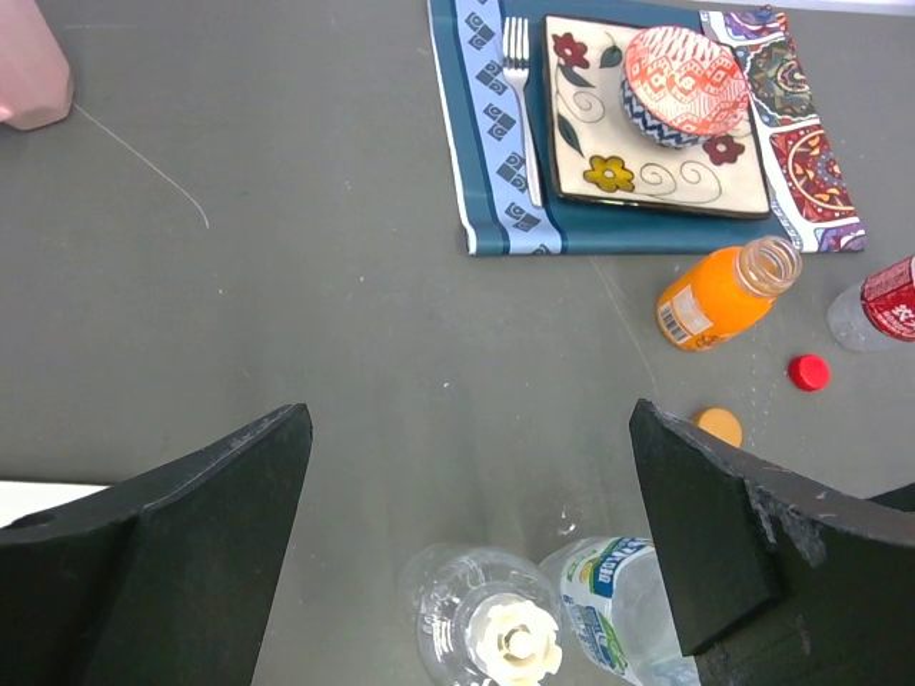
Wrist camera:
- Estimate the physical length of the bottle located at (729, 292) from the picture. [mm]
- 116 millimetres.
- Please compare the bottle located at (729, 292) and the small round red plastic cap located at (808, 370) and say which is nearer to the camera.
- The bottle.
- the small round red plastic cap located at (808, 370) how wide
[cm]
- 3.6 centimetres.
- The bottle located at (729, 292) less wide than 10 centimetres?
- Yes.
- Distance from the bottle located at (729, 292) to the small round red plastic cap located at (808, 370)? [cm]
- 14.7 centimetres.
